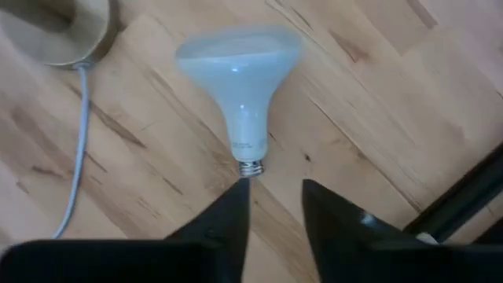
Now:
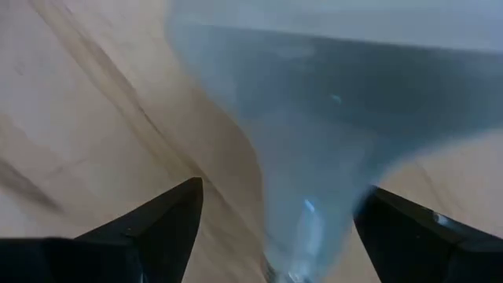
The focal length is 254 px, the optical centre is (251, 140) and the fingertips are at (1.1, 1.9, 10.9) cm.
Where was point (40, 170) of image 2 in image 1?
[136, 129]
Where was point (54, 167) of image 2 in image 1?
[141, 127]
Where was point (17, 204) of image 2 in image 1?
[126, 145]
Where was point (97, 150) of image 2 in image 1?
[159, 118]
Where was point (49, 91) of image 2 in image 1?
[137, 93]
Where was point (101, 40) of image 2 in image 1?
[156, 69]
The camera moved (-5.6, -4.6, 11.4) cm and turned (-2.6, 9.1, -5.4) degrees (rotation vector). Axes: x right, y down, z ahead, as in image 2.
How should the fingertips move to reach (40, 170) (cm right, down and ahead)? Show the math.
In image 1: (136, 129)
Lens distortion: small
Corrected for the turn = (136, 129) rotated by (2.6, -9.1, 5.4) degrees = (85, 102)
Disparity in y = 102 − 170 = -68 px
Pixels from centre = 102 − 140 = -38 px
Depth = (focal length × move down − pixels from centre × move ahead) / disparity = (254 × (-4.6) − (-38) × 11.4) / (-68) = (-1168.4 − (-433.2)) / (-68) = -735.2 / (-68) = 10.8 cm
Right of the camera = (x − centre x) × depth / focal length = (40 − 251) × 10.8 / 254 = -9.0 cm
Down from the camera = (y − centre y) × depth / focal length = (170 − 140) × 10.8 / 254 = 1.3 cm
From the fingertips = (right, down, depth) − fingertips = (-9.0, 1.3, 10.8) − (1.1, 1.9, 10.9) = (-10.1, -0.6, -0.1) cm
Would the fingertips close on that exact spot? no
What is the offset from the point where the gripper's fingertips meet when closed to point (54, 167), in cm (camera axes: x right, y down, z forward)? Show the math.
In image 1: (141, 127)
Lens distortion: small
Corrected for the turn = (141, 127) rotated by (2.6, -9.1, 5.4) degrees = (91, 100)
Disparity in y = 100 − 167 = -67 px
Pixels from centre = 100 − 140 = -40 px
Depth = (focal length × move down − pixels from centre × move ahead) / disparity = (254 × (-4.6) − (-40) × 11.4) / (-67) = (-1168.4 − (-456)) / (-67) = -712.4 / (-67) = 10.6 cm
Right of the camera = (x − centre x) × depth / focal length = (54 − 251) × 10.6 / 254 = -8.2 cm
Down from the camera = (y − centre y) × depth / focal length = (167 − 140) × 10.6 / 254 = 1.1 cm
From the fingertips = (right, down, depth) − fingertips = (-8.2, 1.1, 10.6) − (1.1, 1.9, 10.9) = (-9.3, -0.8, -0.3) cm
Would the fingertips close on that exact spot? no
